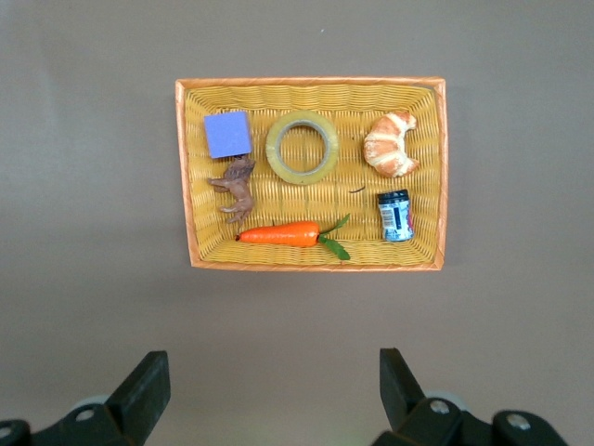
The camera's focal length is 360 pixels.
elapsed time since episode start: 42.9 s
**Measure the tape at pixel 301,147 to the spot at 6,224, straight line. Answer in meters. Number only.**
0.530

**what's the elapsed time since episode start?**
The elapsed time is 42.9 s.

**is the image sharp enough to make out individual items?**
Yes, the items are in reasonably clear focus and easy to tell apart.

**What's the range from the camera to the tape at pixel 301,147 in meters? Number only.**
0.588

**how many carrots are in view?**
There is one carrot.

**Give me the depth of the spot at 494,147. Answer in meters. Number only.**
0.579

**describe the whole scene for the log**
A yellow woven basket with an orange-brown rim sits on a plain grey surface, holding a blue block, a roll of tape, a croissant, a carrot, a brown animal figure and a small dark-lidded container. Two black gripper fingers show at the bottom edge of the frame.

